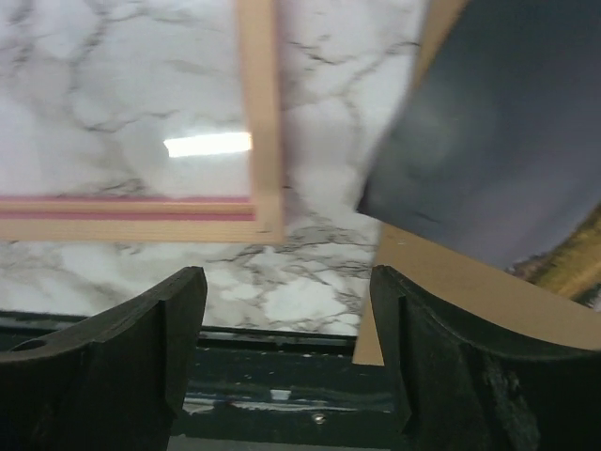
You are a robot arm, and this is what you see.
**Estimate the camera's range to point <0, 242>.**
I'd estimate 250 mm.

**farther from camera: point <51, 287> than point <69, 171>? True or false?**
true

**From the camera, how far is point <177, 37>?**
That's 181 mm.

**What's the as-the-crow-flies distance from point <21, 172> to point <177, 37>?**
I'd say 132 mm.

**Distance of point <378, 253> from the lens?**
235 mm from the camera.

**Which one is closer up, point <21, 172> or point <190, 23>?**
Point <190, 23> is closest.

**Tell me how far it is between point <0, 242> and point <51, 287>.**
It's about 44 mm.

